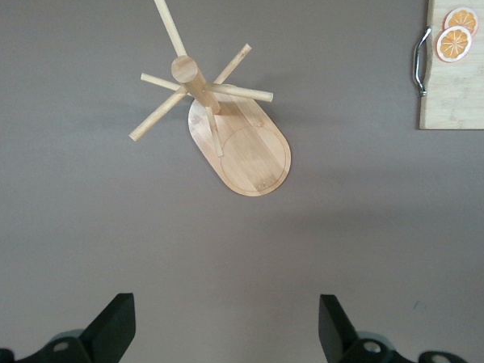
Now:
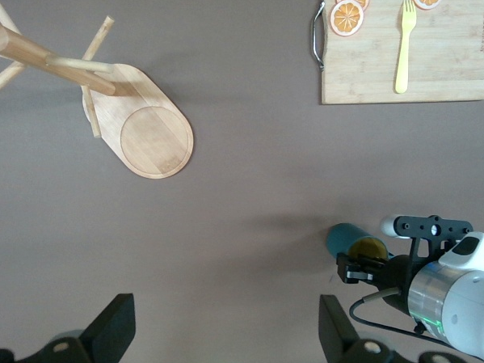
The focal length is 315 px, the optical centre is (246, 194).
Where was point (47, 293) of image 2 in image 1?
[136, 302]
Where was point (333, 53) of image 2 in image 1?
[436, 79]
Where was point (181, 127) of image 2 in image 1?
[280, 147]
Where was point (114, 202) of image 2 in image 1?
[208, 217]
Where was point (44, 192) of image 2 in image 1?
[143, 203]
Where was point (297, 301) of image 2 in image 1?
[380, 326]
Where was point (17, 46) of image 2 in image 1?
[198, 77]
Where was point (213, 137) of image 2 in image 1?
[309, 158]
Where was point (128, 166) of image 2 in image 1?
[225, 182]
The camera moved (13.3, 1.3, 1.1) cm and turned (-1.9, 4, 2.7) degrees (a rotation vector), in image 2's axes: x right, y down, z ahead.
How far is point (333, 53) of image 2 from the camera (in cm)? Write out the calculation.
In image 1: (436, 79)
Lens distortion: small
With the camera's turn undone = (436, 79) rotated by (1.9, -4, -2.7) degrees = (404, 63)
Shift in x = 404 - 333 = 71 px
Pixels from centre = 404 - 246 = 158 px
Depth = (focal length * move right - pixels from centre * move ahead) / shift = (315 * 13.3 - 158 * 1.1) / 71 = (4189.5 - 173.8) / 71 = 4015.7 / 71 = 56.6 cm
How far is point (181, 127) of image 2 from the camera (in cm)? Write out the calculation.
In image 1: (280, 147)
Lens distortion: small
With the camera's turn undone = (280, 147) rotated by (1.9, -4, -2.7) degrees = (256, 135)
Shift in x = 256 - 181 = 75 px
Pixels from centre = 256 - 246 = 10 px
Depth = (focal length * move right - pixels from centre * move ahead) / shift = (315 * 13.3 - 10 * 1.1) / 75 = (4189.5 - 11) / 75 = 4178.5 / 75 = 55.7 cm
